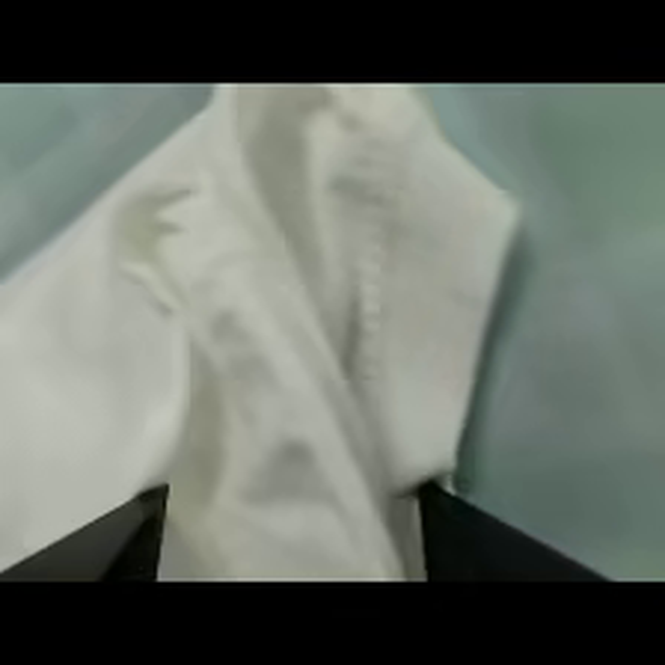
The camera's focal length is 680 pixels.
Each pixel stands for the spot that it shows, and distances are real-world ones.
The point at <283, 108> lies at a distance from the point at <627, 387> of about 4 inches.
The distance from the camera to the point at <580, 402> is 6 inches.
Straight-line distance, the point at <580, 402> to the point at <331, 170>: 3 inches.
